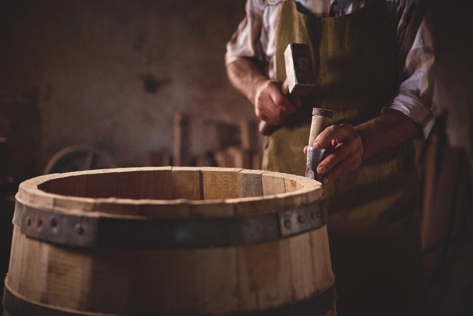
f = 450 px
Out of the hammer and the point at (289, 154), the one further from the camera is the point at (289, 154).
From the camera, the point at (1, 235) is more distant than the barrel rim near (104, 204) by seventy-one centimetres.
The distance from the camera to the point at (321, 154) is one hundred five centimetres.
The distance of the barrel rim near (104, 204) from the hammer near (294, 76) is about sixty-three centimetres.
